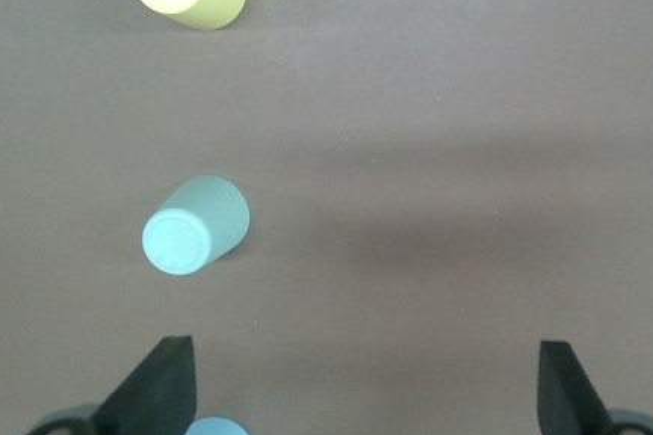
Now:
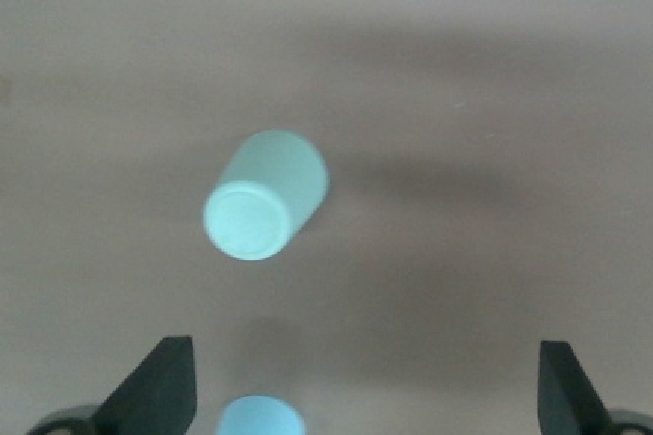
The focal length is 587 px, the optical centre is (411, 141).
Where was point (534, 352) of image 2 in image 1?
[443, 347]
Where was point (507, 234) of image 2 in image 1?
[403, 243]
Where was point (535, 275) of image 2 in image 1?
[432, 276]
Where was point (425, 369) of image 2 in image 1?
[353, 374]
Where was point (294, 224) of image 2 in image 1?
[215, 241]
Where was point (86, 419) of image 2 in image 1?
on the gripper
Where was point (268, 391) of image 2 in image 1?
[219, 413]
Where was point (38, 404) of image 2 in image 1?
out of view
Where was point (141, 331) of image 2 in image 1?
[103, 368]
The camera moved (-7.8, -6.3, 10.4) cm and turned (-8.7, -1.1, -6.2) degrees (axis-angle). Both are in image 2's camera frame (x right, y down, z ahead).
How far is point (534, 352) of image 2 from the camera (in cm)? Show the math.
Same point in image 1: (443, 347)
Lens distortion: small
Without the rotation = (443, 347) rotated by (8.7, 1.1, 6.2) degrees = (436, 254)
Parallax in x = 436 − 534 = -98 px
Pixels from centre = 436 − 411 = 25 px
Depth = (focal length × move right − pixels from centre × move ahead) / parallax = (587 × (-7.8) − 25 × 10.4) / (-98) = (-4578.6 − 260) / (-98) = -4838.6 / (-98) = 49.4 cm
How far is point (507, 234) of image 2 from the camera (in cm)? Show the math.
Same point in image 1: (403, 243)
Lens distortion: small
Without the rotation = (403, 243) rotated by (8.7, 1.1, 6.2) degrees = (408, 152)
Parallax in x = 408 − 507 = -99 px
Pixels from centre = 408 − 411 = -3 px
Depth = (focal length × move right − pixels from centre × move ahead) / parallax = (587 × (-7.8) − (-3) × 10.4) / (-99) = (-4578.6 − (-31.2)) / (-99) = -4547.4 / (-99) = 45.9 cm
